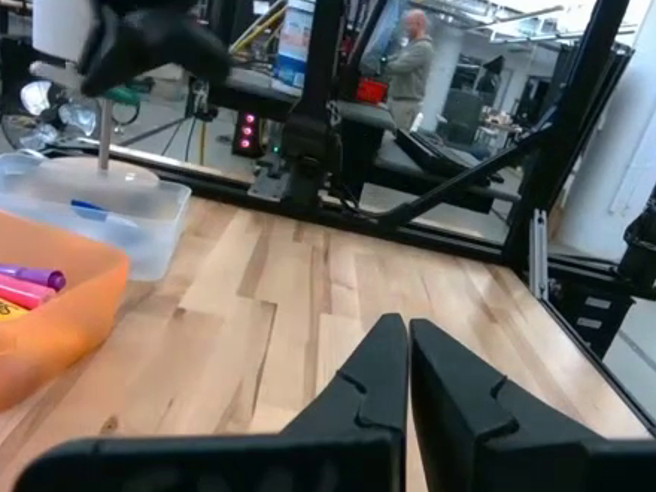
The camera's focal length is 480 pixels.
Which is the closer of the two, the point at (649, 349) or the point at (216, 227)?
the point at (216, 227)

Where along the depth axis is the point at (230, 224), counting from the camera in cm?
50.2 cm

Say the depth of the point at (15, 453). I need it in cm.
24.2 cm

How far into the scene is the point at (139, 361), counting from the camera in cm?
31.1 cm

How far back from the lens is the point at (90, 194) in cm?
48.0 cm

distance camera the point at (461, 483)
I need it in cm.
6.8 cm

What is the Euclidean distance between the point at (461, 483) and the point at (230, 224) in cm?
45.3 cm

